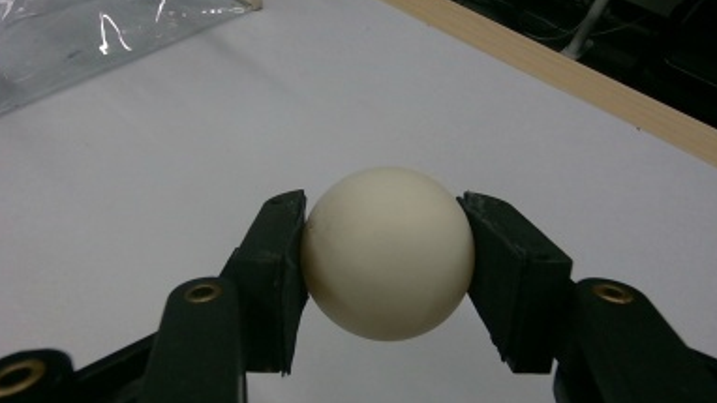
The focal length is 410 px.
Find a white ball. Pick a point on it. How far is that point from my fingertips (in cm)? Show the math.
Where the fingertips would meet: at (382, 223), depth ≈ 11.2 cm
White ball: at (387, 255), depth ≈ 7.9 cm
Ahead = object depth - fingertip depth = 7.9 - 11.2 = -3.3 cm
Right of the fingertips ≈ -0.2 cm
Down from the fingertips ≈ 0.4 cm
Total distance = √(ahead² + right² + down²) = √((-3.3)² + (-0.2)² + 0.4²) = 3.3 cm
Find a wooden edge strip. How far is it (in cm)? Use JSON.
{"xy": [492, 38], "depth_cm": 42.0}
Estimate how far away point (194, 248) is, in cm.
22.5
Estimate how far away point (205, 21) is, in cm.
36.0
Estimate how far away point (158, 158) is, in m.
0.263
